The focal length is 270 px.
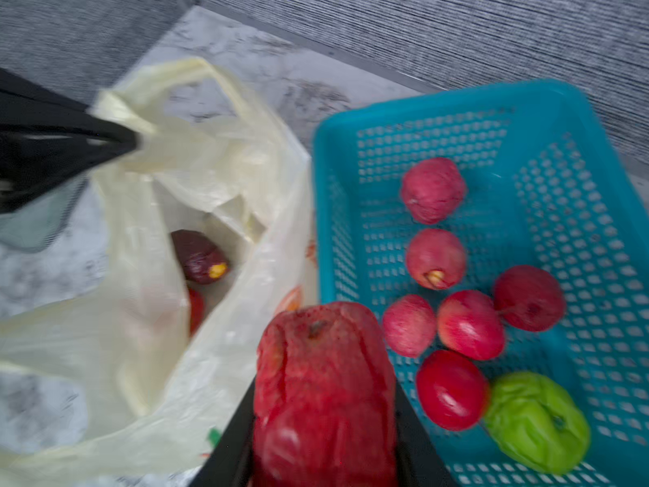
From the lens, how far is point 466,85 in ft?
1.264

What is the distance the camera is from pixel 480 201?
34.1cm

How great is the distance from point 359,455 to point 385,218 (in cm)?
31.9

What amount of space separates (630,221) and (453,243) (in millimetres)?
126

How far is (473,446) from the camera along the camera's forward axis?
0.260 meters

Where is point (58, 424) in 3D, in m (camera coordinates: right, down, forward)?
(-0.322, 0.204, 0.332)

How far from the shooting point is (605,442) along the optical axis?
0.781 ft

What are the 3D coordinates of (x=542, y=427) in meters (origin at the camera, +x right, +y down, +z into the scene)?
(0.169, 0.132, 0.213)

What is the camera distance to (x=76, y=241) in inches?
16.51

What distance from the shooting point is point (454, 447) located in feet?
0.857

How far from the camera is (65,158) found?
141 millimetres

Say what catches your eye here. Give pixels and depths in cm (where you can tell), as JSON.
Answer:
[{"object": "dark red fruit", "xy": [198, 257], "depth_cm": 32.1}, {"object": "wrinkled red apple", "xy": [322, 380], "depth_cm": 6.3}, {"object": "green fruit", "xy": [538, 421], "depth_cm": 21.5}, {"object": "teal basket", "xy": [449, 97]}]

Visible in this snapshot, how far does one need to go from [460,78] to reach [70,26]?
641 millimetres

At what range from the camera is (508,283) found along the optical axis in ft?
0.871

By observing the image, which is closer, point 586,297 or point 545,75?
point 586,297

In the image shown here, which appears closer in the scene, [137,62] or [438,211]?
[438,211]

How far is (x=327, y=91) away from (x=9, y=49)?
500 mm

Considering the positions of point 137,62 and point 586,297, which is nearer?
point 586,297
